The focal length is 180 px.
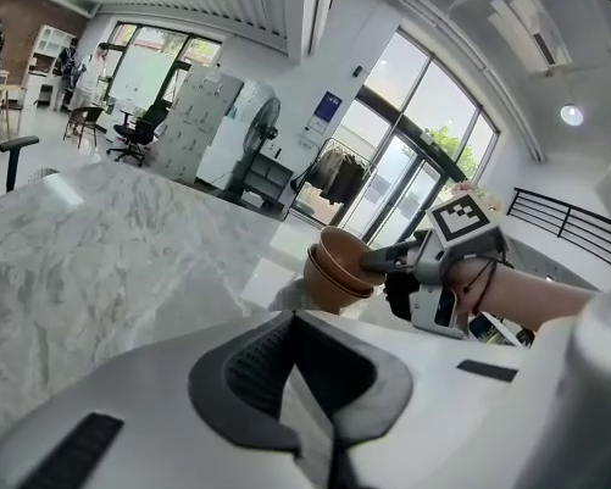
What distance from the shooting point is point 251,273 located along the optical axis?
240 millimetres

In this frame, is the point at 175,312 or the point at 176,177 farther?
the point at 176,177

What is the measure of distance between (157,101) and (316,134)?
3.029 meters

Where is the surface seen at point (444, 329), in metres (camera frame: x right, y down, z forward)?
(0.139, 0.088, 0.157)

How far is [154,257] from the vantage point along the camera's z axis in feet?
0.528

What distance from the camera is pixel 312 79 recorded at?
2263 millimetres

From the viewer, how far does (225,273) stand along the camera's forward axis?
211 mm

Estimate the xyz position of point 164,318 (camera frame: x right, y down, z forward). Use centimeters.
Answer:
(-11.5, 6.5, 12.5)

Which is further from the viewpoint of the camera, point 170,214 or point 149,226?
point 170,214

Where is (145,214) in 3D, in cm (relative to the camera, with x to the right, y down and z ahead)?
(-21.6, -3.6, 19.7)

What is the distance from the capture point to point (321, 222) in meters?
3.676

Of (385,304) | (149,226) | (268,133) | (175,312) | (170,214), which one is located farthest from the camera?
(268,133)

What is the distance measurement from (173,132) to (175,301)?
10.457 ft

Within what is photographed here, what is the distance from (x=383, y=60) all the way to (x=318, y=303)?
13.937 ft

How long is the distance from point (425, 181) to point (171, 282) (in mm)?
4400

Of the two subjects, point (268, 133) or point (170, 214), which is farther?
point (268, 133)

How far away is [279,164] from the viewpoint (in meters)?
2.683

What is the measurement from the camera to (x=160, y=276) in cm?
15.1

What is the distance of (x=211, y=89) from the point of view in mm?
1881

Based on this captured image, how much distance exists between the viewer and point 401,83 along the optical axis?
2.526 metres

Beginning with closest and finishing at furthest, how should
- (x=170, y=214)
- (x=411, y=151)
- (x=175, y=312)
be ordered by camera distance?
(x=175, y=312) < (x=170, y=214) < (x=411, y=151)

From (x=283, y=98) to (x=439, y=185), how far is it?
11.832 feet

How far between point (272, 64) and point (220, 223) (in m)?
3.360
